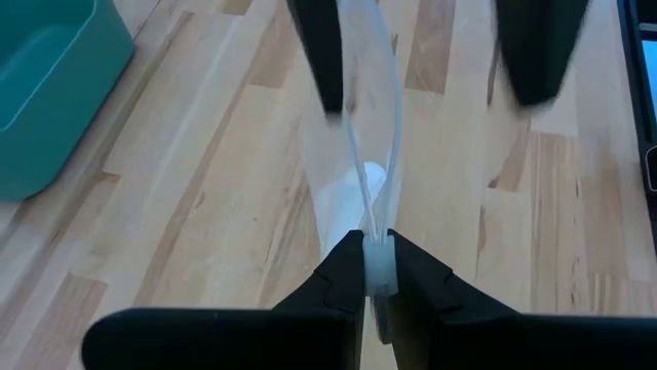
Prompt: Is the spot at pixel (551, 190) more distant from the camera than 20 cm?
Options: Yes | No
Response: Yes

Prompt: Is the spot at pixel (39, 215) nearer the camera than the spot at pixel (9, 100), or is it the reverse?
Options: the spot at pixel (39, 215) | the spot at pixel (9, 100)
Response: the spot at pixel (39, 215)

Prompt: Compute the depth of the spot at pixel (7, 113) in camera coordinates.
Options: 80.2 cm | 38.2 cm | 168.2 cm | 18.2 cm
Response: 38.2 cm

